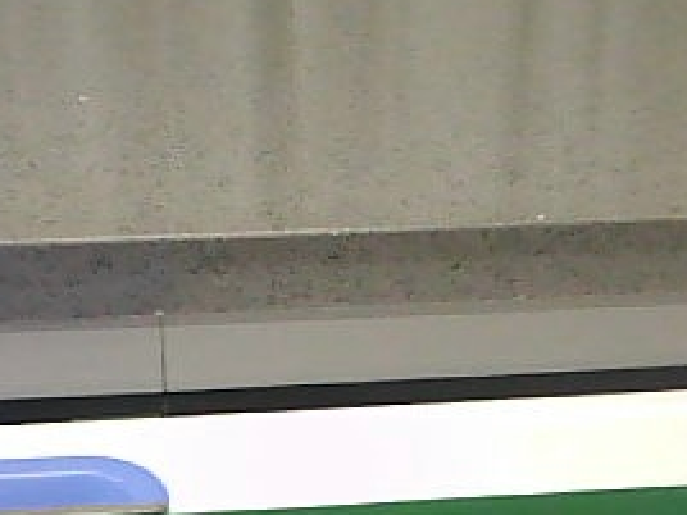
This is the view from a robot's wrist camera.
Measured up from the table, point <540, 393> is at 0.0 centimeters.
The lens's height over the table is 33.5 centimeters.
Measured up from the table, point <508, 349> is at 2.4 centimeters.
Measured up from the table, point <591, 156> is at 9.3 centimeters.
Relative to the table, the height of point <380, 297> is 5.7 centimeters.
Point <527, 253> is 7.8 centimeters above the table.
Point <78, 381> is 1.7 centimeters above the table.
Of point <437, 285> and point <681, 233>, point <681, 233> is higher.
